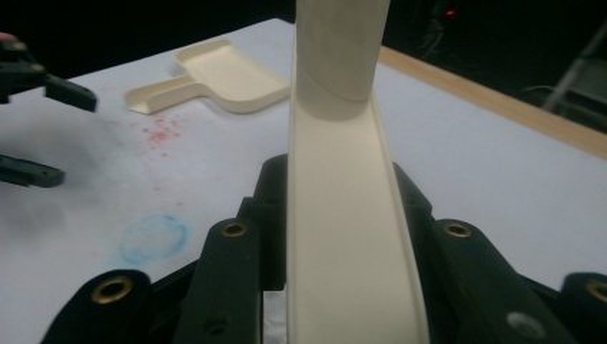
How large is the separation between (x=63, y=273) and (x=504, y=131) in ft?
1.46

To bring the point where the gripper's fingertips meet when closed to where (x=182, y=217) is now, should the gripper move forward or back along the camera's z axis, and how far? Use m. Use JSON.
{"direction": "forward", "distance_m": 0.144}

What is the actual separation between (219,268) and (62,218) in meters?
0.26

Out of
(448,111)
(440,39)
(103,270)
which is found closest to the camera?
(103,270)

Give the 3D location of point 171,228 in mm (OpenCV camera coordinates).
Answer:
(-105, 45, 248)

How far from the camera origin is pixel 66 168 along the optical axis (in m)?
0.29

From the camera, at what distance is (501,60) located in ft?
4.99

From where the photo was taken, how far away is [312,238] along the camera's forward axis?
73mm

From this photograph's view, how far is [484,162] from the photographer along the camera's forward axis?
1.053 ft

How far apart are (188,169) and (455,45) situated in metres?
1.83

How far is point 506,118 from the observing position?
1.252ft

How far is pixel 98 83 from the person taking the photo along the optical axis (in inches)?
15.54

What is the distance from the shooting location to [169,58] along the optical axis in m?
0.45

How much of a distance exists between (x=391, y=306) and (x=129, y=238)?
0.772 feet

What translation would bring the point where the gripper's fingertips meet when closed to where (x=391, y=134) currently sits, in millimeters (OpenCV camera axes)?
(90, -49, 235)

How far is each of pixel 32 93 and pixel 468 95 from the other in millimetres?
561

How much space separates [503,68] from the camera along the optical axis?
1526 millimetres

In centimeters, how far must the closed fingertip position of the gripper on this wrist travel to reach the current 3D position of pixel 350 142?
2.5

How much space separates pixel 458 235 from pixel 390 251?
1.6cm

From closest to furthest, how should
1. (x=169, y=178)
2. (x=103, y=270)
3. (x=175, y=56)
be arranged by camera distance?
(x=103, y=270)
(x=169, y=178)
(x=175, y=56)

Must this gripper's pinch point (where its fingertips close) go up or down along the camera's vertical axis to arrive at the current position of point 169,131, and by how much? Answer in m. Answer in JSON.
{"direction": "up", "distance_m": 0.050}

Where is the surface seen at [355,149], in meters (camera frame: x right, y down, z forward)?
(0.015, -0.006, 0.091)

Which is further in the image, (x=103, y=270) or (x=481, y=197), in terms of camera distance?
(x=481, y=197)

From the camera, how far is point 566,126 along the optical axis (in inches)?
15.75

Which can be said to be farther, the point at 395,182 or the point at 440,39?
the point at 440,39

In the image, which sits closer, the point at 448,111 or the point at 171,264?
the point at 171,264

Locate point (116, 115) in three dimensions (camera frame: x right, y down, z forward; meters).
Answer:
(-0.211, -0.064, 0.351)
